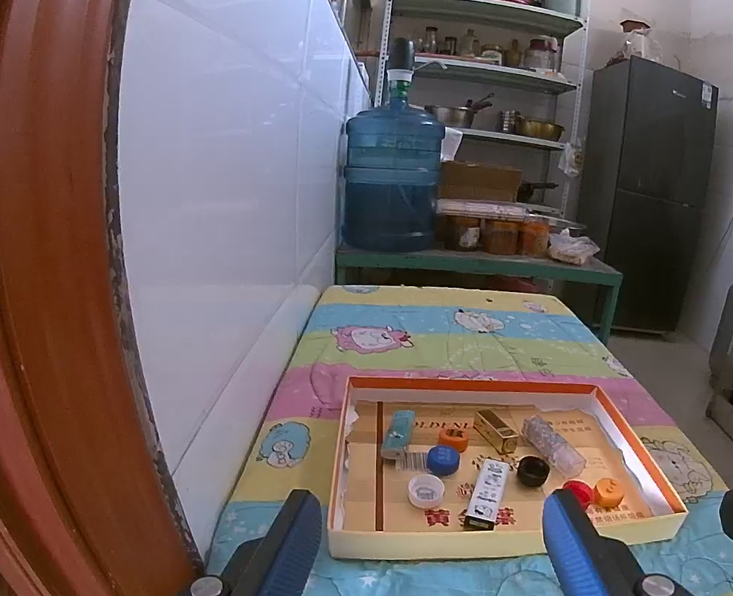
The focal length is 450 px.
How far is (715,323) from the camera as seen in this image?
188.8cm

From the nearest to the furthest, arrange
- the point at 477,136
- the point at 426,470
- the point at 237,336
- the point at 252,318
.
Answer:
the point at 426,470 < the point at 237,336 < the point at 252,318 < the point at 477,136

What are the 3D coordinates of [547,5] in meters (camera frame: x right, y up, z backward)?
(0.858, 1.615, -1.896)

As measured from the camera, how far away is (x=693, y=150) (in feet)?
5.796

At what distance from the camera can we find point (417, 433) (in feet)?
1.447

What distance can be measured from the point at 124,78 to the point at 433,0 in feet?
7.451

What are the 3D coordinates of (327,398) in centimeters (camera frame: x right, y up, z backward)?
(-4.6, -11.5, -51.1)

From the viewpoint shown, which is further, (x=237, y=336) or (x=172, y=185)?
(x=237, y=336)

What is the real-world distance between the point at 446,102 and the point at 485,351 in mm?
2042

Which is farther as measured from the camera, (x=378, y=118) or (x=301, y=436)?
(x=378, y=118)

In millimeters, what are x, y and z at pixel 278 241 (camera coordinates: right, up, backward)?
(-114, 74, -569)

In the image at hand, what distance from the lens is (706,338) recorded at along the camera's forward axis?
1957 mm

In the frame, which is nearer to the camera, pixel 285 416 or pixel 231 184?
pixel 231 184

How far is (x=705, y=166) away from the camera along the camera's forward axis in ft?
5.852

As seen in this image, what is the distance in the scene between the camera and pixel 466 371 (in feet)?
1.910

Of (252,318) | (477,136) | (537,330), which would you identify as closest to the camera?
(252,318)

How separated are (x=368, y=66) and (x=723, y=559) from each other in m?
2.299

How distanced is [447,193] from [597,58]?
5.763ft

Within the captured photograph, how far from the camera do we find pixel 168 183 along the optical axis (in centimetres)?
26.7

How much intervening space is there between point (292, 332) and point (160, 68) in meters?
0.470

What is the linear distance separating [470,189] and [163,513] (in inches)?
47.42

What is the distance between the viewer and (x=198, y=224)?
32.2 cm

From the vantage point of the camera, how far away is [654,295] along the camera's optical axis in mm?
2064
